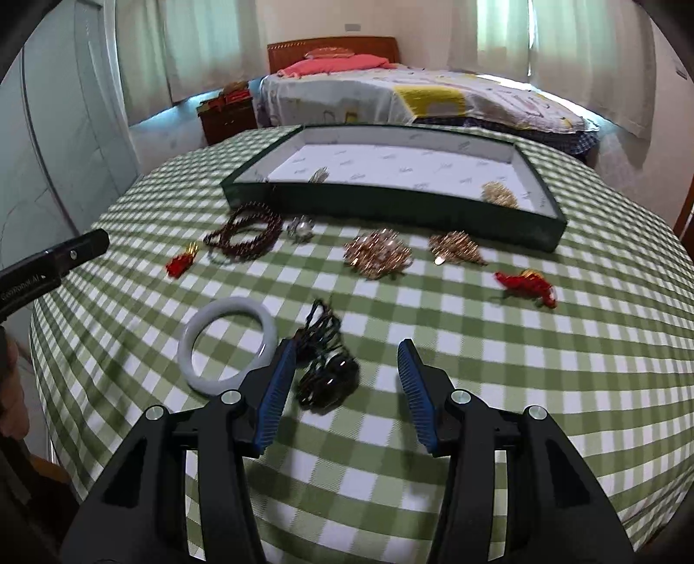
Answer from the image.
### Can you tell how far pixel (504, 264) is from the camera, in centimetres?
18.1 centimetres

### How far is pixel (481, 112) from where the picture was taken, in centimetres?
60.1 centimetres

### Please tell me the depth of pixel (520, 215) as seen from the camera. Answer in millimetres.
175 millimetres

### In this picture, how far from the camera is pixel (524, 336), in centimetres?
13.9 centimetres

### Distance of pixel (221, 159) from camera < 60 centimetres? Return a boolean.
true

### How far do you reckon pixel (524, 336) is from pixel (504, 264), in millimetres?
65 millimetres

